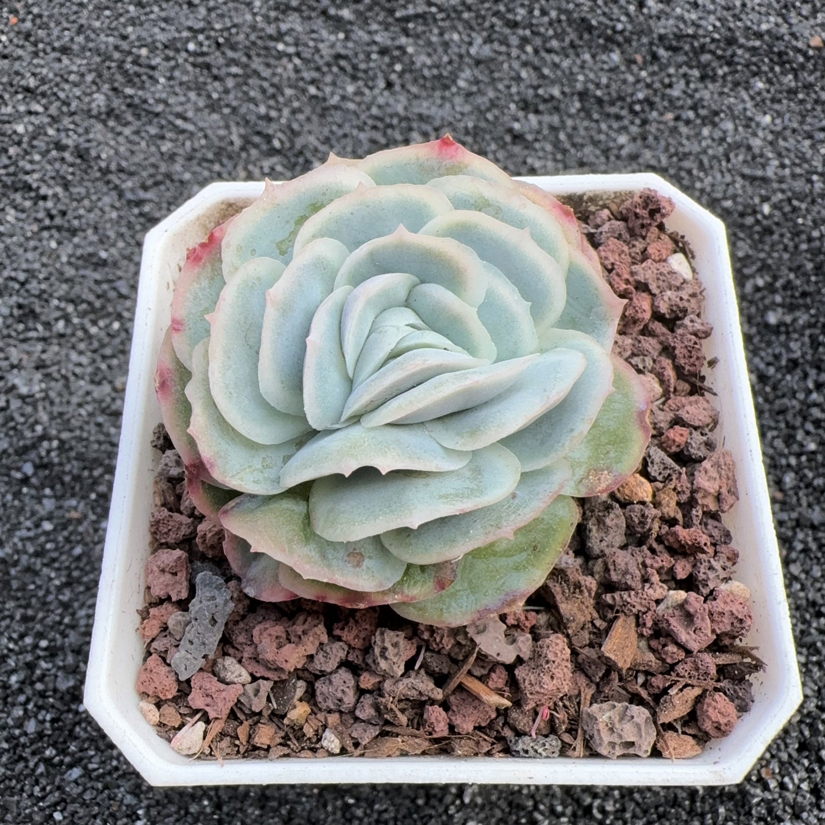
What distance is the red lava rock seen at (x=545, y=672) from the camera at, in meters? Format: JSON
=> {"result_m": 0.138}
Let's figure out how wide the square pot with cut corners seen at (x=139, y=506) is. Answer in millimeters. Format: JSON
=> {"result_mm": 76}
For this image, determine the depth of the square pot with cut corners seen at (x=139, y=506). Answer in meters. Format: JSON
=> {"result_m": 0.144}
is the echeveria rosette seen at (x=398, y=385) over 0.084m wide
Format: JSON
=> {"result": false}
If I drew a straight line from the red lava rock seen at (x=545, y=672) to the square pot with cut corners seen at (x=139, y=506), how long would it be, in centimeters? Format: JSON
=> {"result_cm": 5.1}
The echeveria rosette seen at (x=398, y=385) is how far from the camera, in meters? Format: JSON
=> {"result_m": 0.119}
